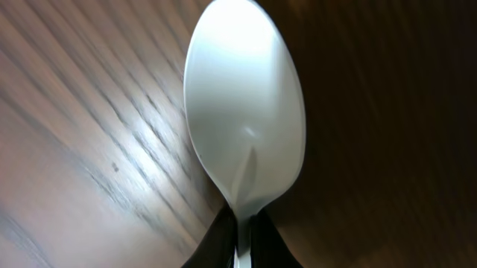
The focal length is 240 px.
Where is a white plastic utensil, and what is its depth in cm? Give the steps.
Location: (244, 97)
Endpoints: (192, 141), (305, 120)
Size in pixels = √((305 - 192)² + (141 - 120)²) = 115 px
True size ≈ 3.8 cm
Distance = focal length · true size / size in pixels = 240 · 3.8 / 115 = 7.9 cm
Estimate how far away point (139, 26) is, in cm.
7.1
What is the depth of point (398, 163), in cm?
8.9
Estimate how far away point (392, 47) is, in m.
0.074
